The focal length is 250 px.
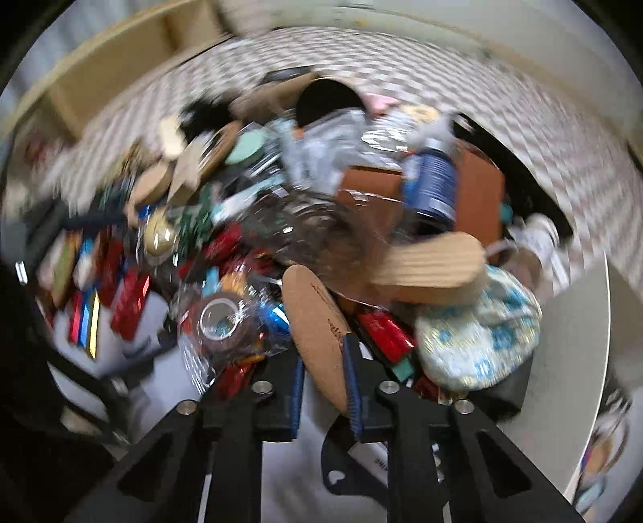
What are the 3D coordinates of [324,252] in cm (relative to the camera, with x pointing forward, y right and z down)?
(17.3, 0.0, -1.7)

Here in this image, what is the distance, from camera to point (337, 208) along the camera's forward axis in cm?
16.5

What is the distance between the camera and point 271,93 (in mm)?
257

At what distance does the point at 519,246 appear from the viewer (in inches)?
7.44

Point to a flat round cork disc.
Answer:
[318, 322]

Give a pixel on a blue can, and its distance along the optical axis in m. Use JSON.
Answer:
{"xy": [435, 184], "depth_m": 0.158}

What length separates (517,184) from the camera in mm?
201

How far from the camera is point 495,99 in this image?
0.373 meters

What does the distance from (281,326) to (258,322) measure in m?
0.021

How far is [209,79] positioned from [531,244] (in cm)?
75.3

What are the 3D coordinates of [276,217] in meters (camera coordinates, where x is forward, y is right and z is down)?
(0.190, -0.037, -0.047)

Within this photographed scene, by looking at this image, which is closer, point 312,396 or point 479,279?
point 479,279

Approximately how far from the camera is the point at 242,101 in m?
0.285

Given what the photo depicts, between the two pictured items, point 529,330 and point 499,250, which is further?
point 499,250

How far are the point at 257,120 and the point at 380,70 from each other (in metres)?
0.359

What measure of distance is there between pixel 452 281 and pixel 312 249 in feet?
0.317

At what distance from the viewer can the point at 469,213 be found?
17.4cm

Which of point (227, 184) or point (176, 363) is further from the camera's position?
point (227, 184)

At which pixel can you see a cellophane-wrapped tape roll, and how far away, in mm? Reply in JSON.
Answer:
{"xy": [218, 318], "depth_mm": 160}

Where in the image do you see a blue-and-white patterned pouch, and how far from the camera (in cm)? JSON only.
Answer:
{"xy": [478, 338], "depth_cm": 14.6}

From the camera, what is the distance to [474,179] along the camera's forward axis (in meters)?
0.175
